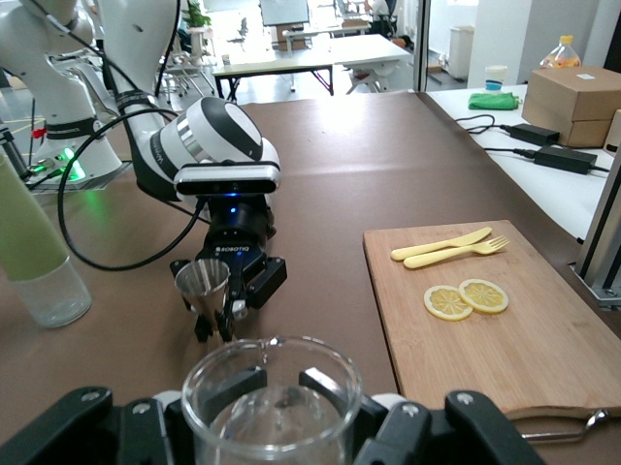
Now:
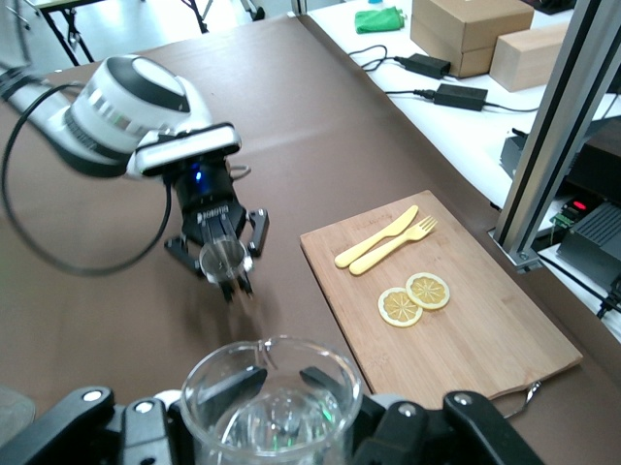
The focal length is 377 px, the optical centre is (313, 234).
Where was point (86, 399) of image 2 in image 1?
on the gripper
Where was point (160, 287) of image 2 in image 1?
hidden
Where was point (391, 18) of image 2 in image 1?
[505, 100]
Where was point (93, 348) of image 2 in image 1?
[153, 276]
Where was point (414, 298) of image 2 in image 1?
[466, 298]
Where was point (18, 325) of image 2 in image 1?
[106, 249]
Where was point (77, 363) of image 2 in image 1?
[135, 283]
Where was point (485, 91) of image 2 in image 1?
[594, 156]
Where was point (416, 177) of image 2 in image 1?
[497, 210]
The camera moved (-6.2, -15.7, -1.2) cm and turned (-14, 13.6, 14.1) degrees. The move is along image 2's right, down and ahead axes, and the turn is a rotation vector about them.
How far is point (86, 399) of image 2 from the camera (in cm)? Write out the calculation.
In image 1: it moves with the camera, so can't triangulate
Depth by eye ≈ 9.8 cm
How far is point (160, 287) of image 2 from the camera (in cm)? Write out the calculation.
In image 1: hidden, so can't triangulate
Depth by eye ≈ 59.2 cm
